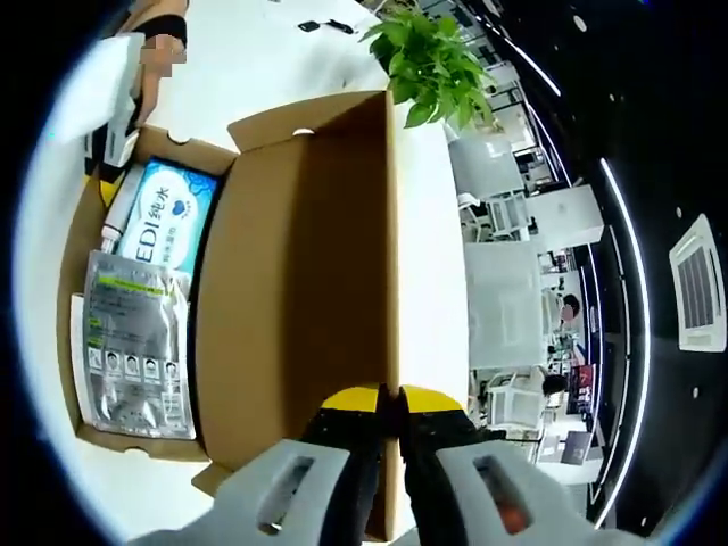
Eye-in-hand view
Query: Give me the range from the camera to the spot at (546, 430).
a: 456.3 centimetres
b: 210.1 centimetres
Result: b
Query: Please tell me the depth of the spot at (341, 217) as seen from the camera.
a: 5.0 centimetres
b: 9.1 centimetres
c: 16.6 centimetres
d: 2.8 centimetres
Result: c
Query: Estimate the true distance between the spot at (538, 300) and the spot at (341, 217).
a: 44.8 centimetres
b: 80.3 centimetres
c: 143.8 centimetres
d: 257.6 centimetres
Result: b
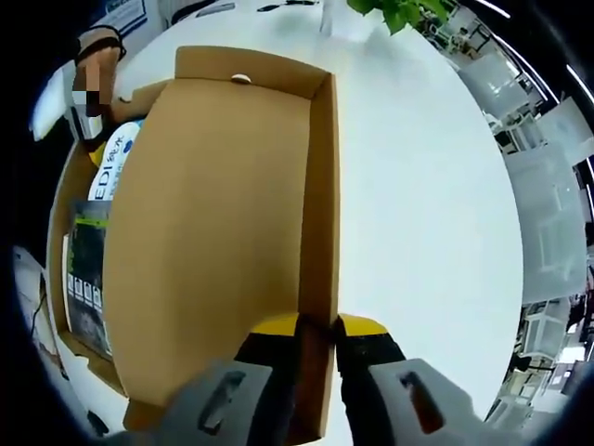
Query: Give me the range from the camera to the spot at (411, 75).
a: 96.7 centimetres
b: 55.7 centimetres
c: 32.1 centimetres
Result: c
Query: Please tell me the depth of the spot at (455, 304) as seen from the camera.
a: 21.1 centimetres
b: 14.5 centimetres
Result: a
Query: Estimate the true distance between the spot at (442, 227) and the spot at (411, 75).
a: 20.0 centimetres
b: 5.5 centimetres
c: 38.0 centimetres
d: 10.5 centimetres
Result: c
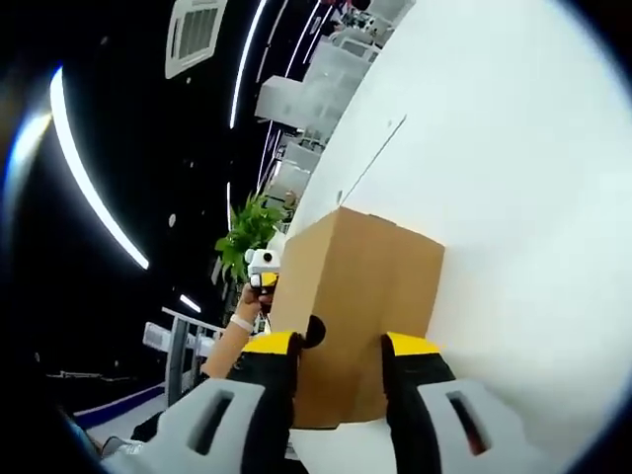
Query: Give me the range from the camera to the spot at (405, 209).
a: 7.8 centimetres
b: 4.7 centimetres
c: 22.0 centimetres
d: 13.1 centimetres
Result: c
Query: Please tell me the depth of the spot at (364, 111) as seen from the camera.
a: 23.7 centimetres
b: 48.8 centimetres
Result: b
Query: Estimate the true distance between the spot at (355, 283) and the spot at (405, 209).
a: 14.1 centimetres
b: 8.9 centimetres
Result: a
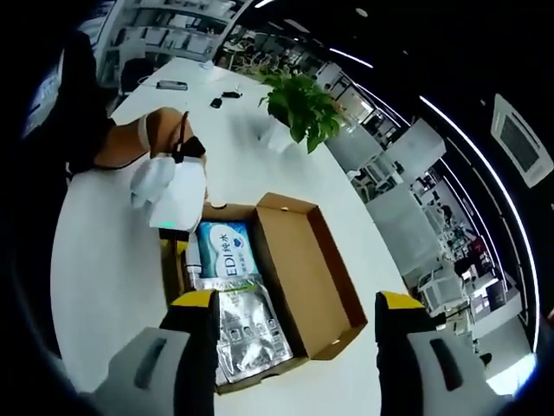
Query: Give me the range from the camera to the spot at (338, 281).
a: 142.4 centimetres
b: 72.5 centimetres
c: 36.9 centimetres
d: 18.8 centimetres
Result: c
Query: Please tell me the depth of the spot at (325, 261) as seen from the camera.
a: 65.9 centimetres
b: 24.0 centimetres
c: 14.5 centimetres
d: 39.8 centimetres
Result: d
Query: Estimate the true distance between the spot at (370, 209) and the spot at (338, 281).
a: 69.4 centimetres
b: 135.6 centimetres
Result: a
